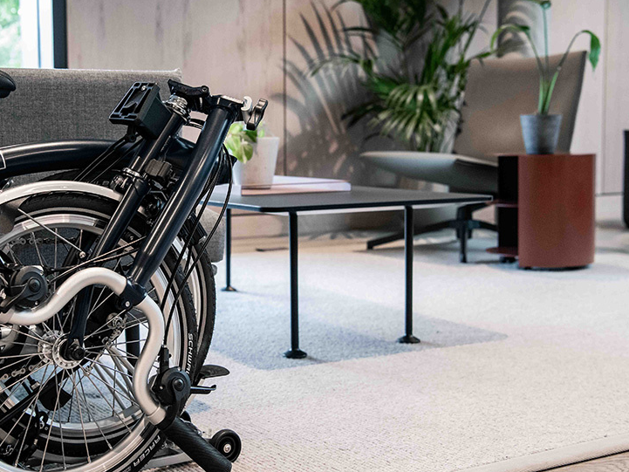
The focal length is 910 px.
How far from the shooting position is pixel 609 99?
21.2 ft

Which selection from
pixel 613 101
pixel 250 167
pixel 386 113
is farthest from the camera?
pixel 613 101

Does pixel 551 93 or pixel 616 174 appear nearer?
pixel 551 93

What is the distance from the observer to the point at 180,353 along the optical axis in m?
1.44

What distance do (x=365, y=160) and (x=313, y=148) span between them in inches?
13.3

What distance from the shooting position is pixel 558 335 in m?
2.61

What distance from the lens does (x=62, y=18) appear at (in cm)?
438

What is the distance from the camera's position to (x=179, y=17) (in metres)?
4.70

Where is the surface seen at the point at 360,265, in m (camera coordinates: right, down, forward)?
(0.20, 0.13, 3.98)

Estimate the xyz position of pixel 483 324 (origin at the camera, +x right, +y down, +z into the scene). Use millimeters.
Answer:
(503, 263, 2773)

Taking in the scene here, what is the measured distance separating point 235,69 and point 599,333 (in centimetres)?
282

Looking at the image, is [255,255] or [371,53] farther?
[371,53]

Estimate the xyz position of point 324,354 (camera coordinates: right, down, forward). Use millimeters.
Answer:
(24, 309, 2379)

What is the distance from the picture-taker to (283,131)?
5081mm

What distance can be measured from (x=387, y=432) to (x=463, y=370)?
1.76 ft

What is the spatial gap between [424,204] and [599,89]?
4430 mm

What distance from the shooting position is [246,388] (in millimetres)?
2045

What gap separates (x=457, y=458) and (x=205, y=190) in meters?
0.64

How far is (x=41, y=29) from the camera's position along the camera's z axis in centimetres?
447

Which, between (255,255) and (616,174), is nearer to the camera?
(255,255)

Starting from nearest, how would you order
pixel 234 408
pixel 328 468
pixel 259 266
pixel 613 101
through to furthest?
pixel 328 468, pixel 234 408, pixel 259 266, pixel 613 101

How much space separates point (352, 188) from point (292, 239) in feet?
2.15

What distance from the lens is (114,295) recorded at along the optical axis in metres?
1.33
